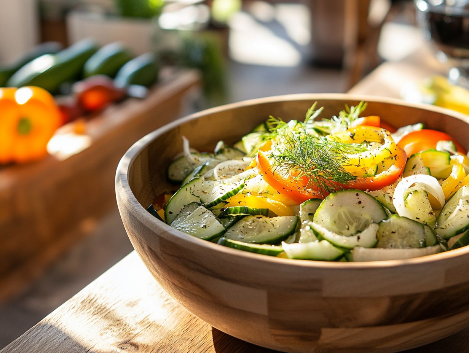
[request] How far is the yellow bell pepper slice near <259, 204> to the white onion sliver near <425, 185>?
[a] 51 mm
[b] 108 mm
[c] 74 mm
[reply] b
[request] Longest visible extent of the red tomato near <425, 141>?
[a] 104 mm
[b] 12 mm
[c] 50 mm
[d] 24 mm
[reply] c
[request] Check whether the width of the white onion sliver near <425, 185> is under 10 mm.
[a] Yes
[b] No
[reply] b
